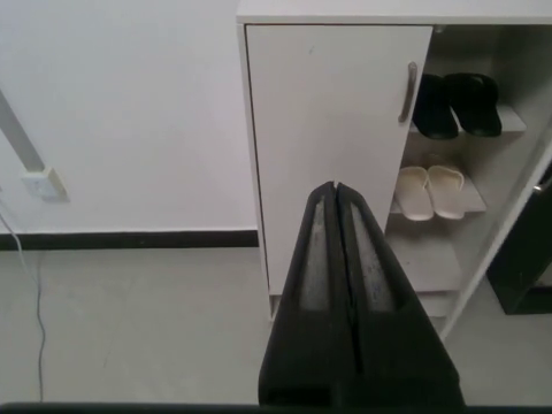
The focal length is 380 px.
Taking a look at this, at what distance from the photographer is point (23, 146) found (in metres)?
0.845

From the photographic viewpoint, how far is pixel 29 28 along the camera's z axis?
0.687 meters

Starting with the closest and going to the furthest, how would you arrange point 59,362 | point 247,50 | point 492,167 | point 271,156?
point 247,50
point 271,156
point 492,167
point 59,362

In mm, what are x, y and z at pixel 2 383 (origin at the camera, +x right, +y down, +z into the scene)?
(-595, 386, 853)

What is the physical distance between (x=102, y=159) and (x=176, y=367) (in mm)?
497

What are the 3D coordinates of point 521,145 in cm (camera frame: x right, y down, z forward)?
(40.8, -10.3, 59.4)

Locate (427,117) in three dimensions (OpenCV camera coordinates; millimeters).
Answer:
(246, -146, 597)

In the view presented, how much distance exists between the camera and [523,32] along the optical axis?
0.588 m

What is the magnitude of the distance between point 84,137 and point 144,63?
0.763 feet

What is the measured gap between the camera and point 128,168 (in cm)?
89.3

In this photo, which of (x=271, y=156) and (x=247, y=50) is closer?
(x=247, y=50)

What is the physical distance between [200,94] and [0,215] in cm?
64.8

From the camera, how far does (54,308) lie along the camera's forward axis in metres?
0.966

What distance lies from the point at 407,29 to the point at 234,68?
0.372 metres

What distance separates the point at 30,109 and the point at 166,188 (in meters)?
0.308

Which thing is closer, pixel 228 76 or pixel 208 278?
pixel 228 76

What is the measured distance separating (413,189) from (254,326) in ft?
1.607

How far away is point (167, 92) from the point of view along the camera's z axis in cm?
75.9

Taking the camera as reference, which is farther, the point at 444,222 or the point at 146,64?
the point at 444,222

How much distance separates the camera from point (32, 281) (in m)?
1.022

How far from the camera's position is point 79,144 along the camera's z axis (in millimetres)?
848

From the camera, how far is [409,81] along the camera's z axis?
0.467 meters

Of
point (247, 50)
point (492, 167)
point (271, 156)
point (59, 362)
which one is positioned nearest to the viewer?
point (247, 50)
